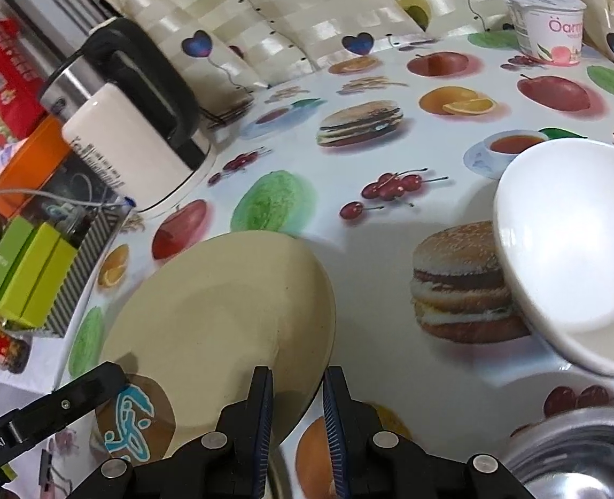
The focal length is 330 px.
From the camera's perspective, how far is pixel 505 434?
0.387 feet

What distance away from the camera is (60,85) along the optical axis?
262 mm

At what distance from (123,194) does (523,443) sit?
454mm

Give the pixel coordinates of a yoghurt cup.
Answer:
(545, 26)

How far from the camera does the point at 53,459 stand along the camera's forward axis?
0.230 metres

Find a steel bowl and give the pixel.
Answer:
(598,496)

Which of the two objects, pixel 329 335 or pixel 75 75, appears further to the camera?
pixel 75 75

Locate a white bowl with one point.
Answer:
(598,256)

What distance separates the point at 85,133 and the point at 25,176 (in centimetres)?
22.4

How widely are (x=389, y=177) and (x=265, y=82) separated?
364 mm

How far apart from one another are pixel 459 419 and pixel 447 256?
9.8 centimetres

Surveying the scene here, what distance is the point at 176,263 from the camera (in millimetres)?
198

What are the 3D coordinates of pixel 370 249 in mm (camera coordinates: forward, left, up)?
(220, -43, 0)

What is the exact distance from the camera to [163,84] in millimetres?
280

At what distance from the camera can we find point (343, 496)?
0.201 feet

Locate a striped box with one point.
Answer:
(43, 272)

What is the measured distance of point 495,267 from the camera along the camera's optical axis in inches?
6.79

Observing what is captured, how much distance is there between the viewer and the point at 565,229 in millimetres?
118

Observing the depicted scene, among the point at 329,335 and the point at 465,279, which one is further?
the point at 465,279

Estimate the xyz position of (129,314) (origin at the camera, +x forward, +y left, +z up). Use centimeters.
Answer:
(18.7, 11.5, -3.9)

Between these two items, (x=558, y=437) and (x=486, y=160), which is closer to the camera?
(x=558, y=437)
